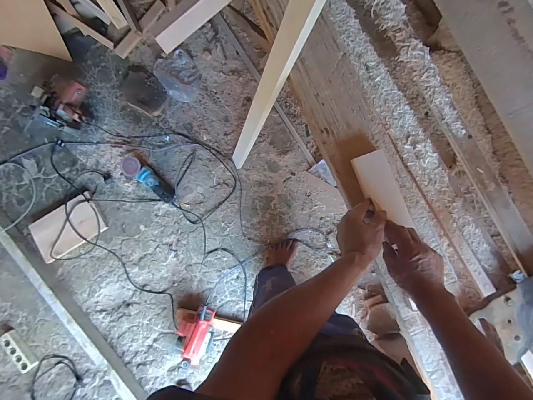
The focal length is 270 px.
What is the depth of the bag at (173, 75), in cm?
132.9
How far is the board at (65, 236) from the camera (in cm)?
126.4
